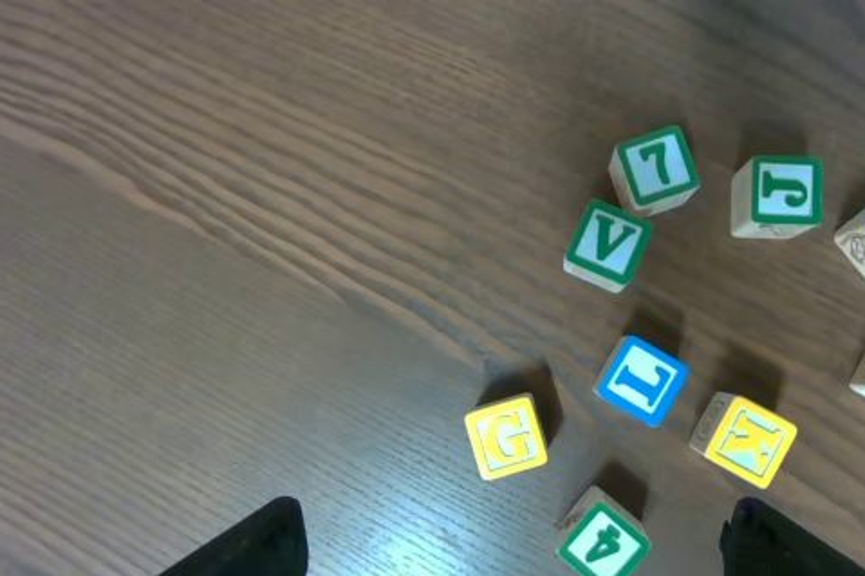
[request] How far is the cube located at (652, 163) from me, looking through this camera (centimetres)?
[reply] 25.6
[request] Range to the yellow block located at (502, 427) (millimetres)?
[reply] 254
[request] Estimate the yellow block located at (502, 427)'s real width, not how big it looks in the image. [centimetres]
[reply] 3.1
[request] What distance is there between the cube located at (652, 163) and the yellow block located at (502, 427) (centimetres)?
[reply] 13.2
